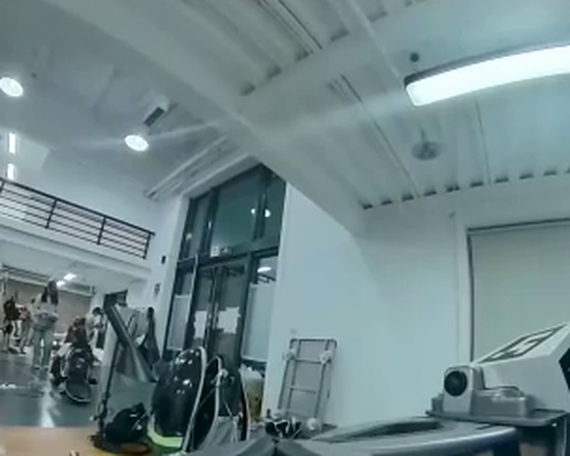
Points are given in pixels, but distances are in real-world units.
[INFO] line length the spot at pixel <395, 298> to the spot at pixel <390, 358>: 0.63 meters
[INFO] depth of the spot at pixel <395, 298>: 2.78 meters
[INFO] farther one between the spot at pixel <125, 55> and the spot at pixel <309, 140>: the spot at pixel <309, 140>
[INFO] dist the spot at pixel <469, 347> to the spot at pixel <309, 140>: 2.31 meters
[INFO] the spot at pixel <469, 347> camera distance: 2.20 meters
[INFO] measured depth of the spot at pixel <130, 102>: 4.27 meters
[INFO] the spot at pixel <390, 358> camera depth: 2.55 meters
